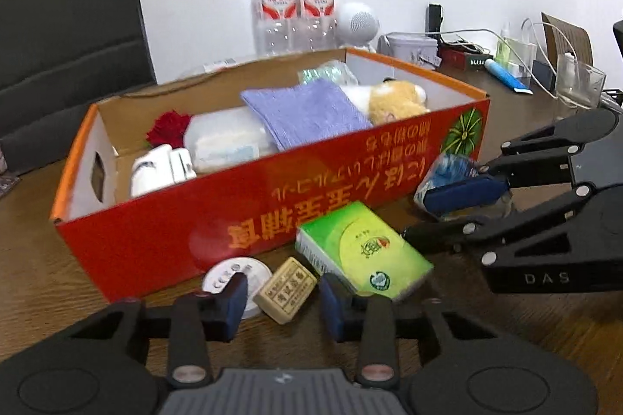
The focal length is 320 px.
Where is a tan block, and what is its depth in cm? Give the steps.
Location: (284, 294)
Opposite edges: (270, 278), (303, 305)
Size in pixels = √((303 − 270)² + (305 − 278)²) = 43 px
True size ≈ 2.2 cm
Depth = focal length × true size ÷ size in pixels = 320 × 2.2 ÷ 43 = 16.4 cm
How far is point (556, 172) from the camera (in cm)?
13.4
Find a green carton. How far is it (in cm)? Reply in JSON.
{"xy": [365, 248], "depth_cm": 16.7}
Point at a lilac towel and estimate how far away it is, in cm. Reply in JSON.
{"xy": [304, 113], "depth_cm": 29.1}
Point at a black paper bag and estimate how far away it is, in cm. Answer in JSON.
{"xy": [54, 19], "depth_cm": 27.6}
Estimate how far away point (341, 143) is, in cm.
17.8
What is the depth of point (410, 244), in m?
0.177
